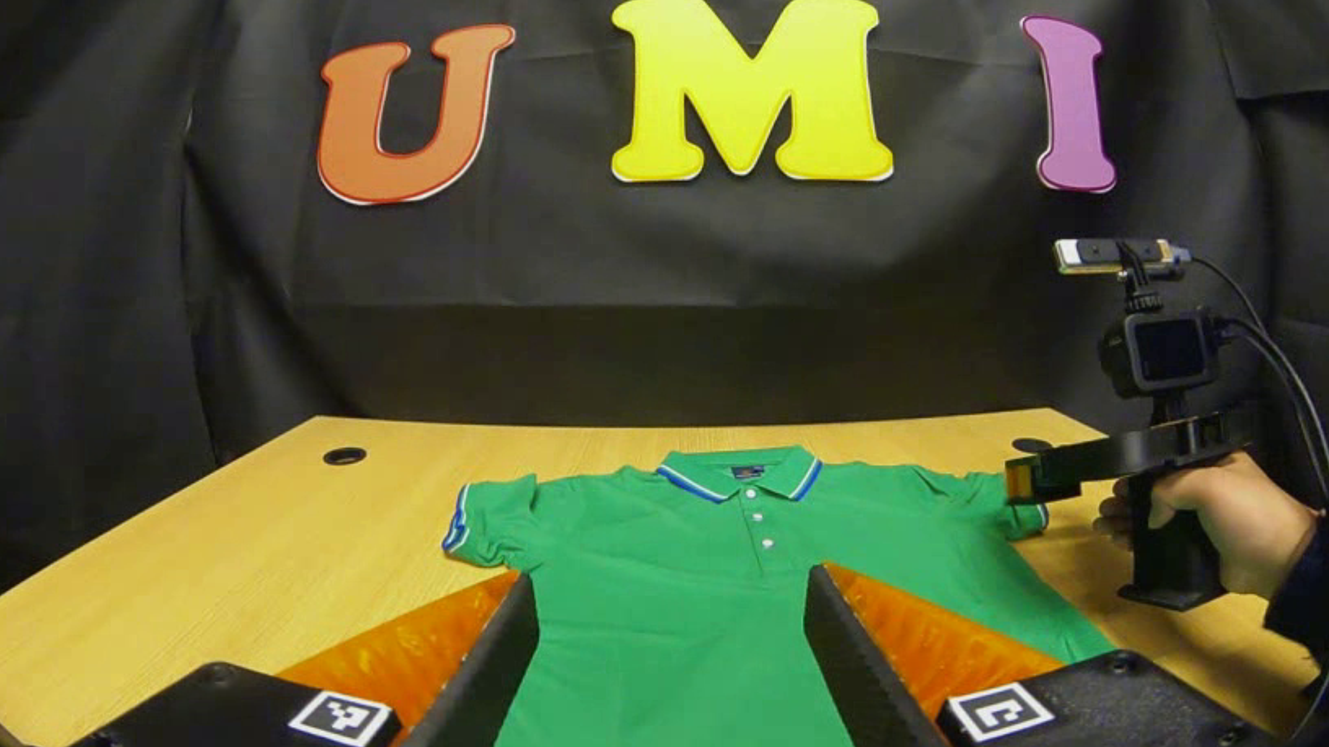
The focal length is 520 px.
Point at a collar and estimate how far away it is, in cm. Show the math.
Position in the image: (694, 471)
Endpoints: (657, 473), (818, 473)
Span in the image = 818 - 657 = 161 px
True span ≈ 15.3 cm
Distance from the camera = focal length × true span / span in the image = 520 × 15.3 / 161 = 49.4 cm
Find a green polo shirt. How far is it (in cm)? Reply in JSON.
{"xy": [694, 666], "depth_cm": 23.3}
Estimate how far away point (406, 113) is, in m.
0.555
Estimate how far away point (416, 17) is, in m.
0.515
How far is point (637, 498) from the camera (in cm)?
42.7
